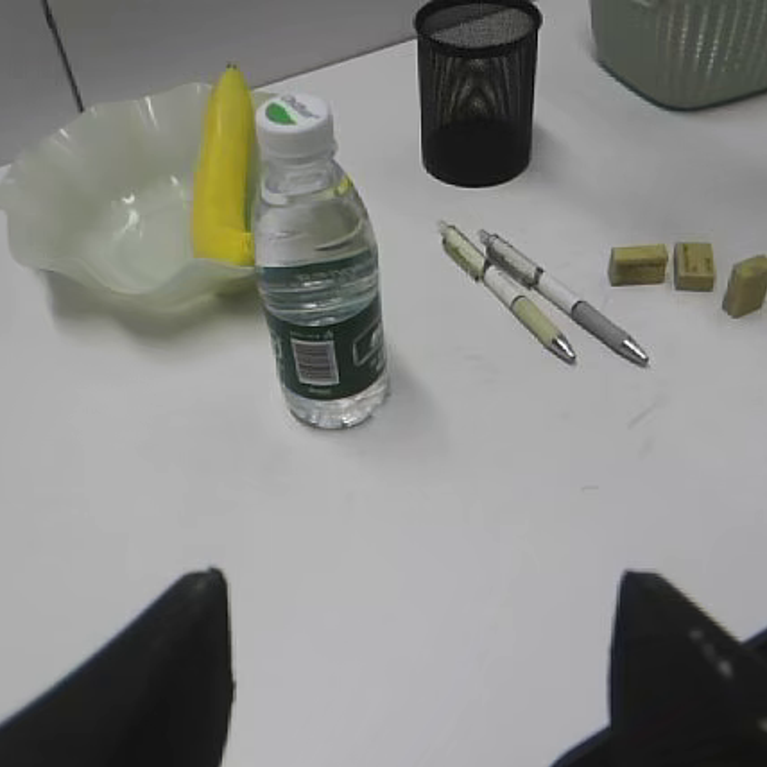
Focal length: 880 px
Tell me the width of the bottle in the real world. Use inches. 2.2 inches
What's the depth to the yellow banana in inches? 20.5 inches
